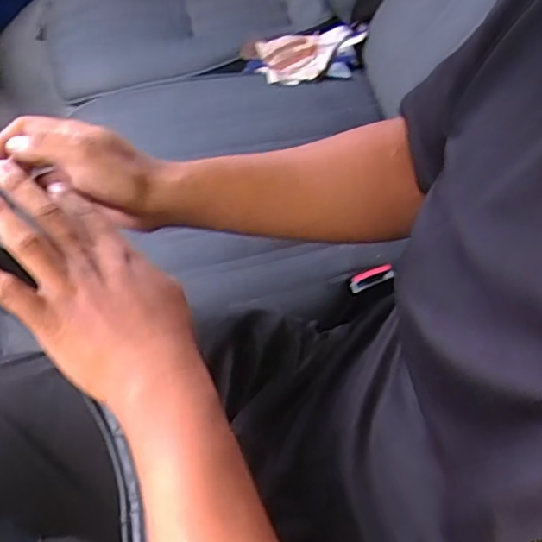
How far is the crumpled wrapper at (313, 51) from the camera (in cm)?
86.4
